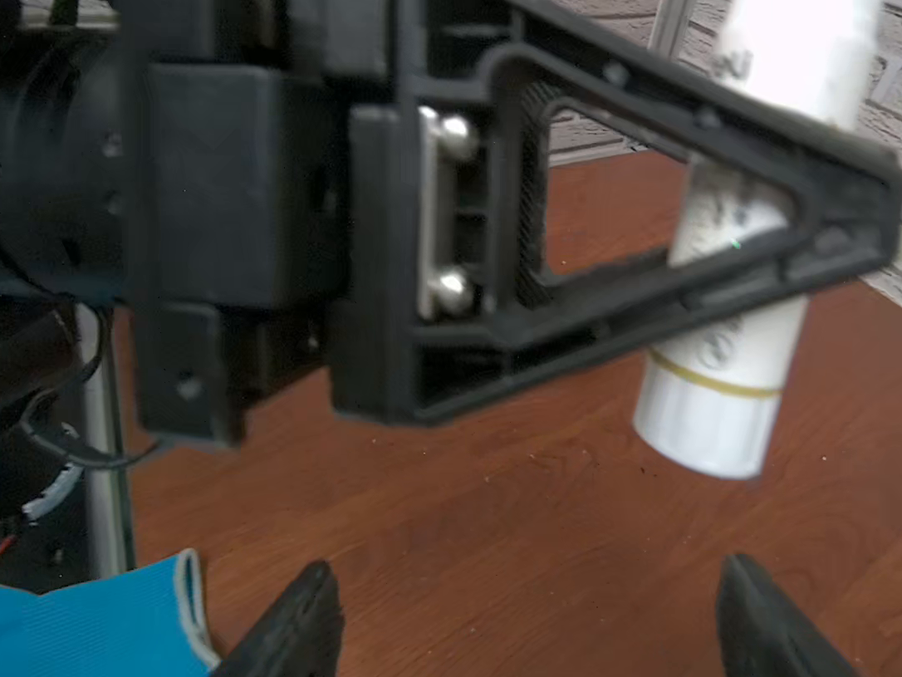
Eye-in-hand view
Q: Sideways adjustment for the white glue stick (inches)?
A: right: 1.7
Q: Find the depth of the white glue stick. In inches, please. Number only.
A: 3.4
